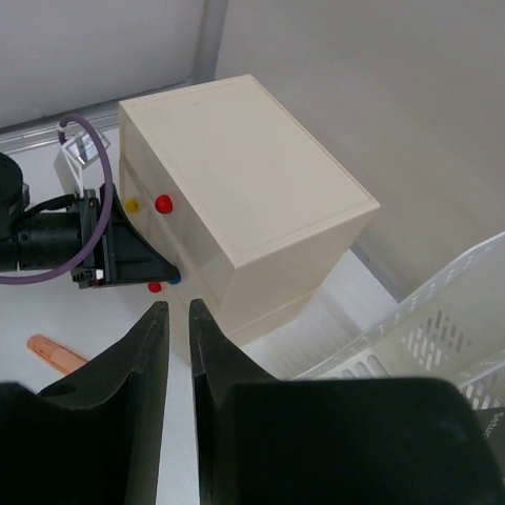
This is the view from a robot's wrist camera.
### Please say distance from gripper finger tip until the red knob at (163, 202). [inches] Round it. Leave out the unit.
11

